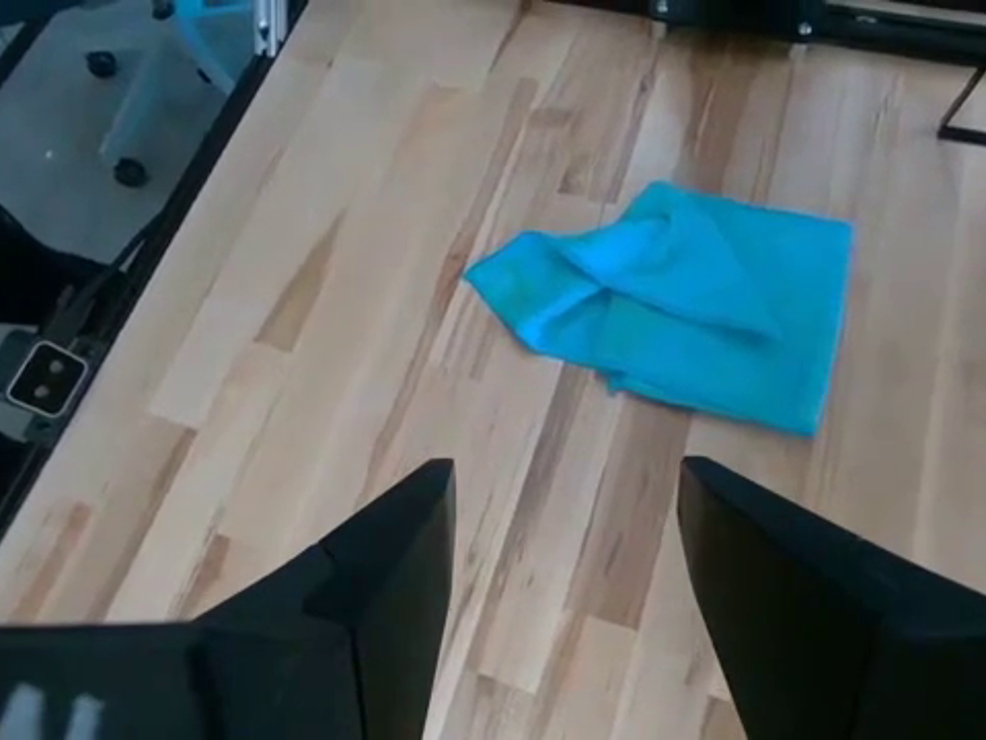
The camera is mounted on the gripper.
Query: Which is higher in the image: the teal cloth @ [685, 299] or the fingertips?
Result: The teal cloth @ [685, 299].
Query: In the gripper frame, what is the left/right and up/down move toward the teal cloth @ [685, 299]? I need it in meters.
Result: Right by 0.097 m, then down by 0.050 m.
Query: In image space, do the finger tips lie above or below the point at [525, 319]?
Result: Below.
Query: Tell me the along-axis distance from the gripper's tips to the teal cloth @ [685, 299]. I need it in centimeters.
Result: 31.4 cm.
